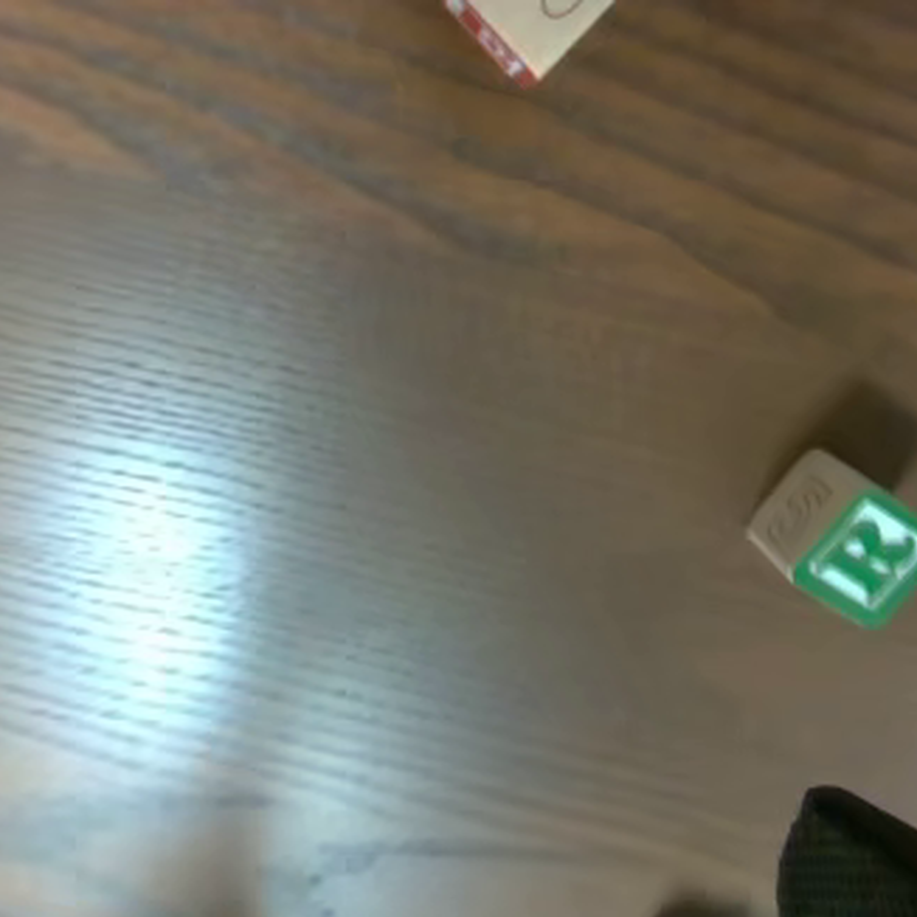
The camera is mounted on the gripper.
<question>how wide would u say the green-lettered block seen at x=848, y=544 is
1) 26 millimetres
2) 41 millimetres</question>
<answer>2</answer>
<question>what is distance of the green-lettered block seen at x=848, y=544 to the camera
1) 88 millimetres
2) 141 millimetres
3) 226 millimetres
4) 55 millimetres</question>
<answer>3</answer>
